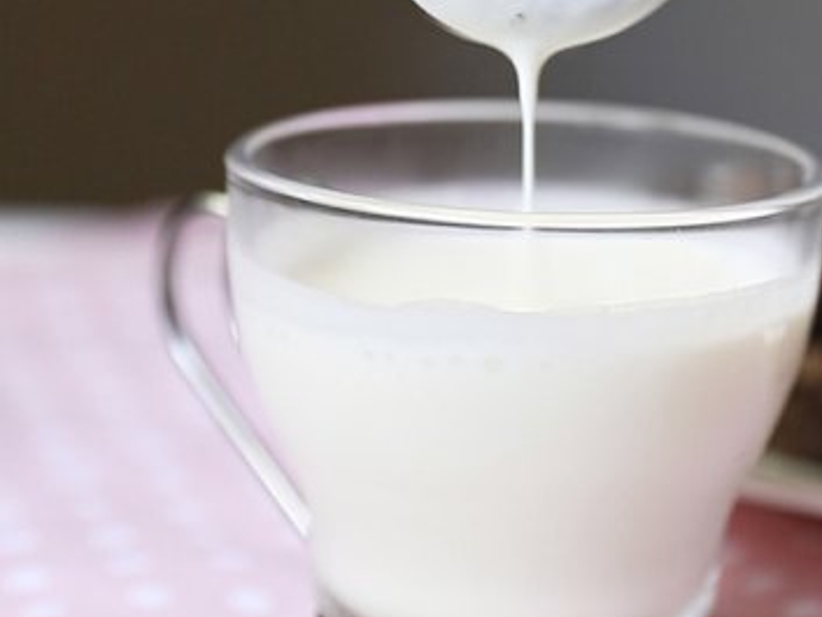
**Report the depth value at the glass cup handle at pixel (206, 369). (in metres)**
0.382 metres.

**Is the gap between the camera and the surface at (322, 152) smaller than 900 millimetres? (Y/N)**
Y.

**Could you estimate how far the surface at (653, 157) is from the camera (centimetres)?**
39.3 centimetres.

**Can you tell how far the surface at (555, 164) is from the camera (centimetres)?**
39.6 centimetres.

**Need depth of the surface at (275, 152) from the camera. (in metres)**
0.370 metres.

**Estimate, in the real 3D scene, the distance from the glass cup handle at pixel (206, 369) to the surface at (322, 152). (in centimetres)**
3.3 centimetres.

